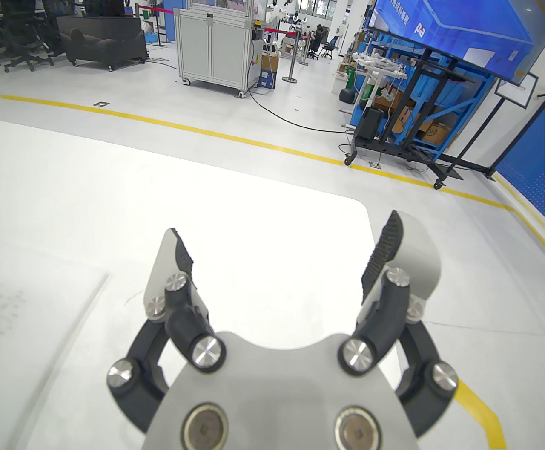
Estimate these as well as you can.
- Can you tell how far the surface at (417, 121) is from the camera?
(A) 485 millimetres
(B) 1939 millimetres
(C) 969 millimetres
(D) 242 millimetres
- (B)
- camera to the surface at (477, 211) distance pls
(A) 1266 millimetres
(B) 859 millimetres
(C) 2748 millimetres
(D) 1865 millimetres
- (D)
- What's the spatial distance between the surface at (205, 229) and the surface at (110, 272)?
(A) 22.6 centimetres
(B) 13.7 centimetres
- (B)
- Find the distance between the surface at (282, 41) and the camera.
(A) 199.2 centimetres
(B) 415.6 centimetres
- (B)
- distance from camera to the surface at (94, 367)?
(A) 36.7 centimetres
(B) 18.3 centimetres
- (B)
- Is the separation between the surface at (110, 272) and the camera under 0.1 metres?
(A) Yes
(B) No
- (B)
